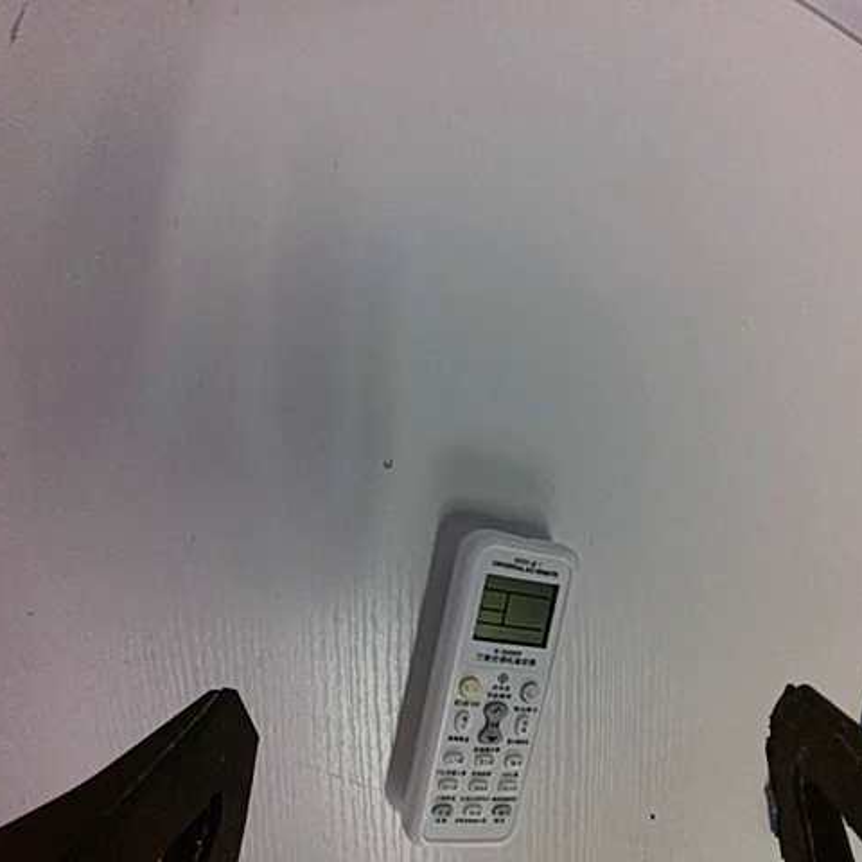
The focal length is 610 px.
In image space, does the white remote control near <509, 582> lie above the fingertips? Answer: yes
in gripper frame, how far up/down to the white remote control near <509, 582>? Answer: down: 6.3 centimetres
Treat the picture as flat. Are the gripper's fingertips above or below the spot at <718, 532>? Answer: below
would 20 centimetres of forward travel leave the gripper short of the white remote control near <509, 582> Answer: no
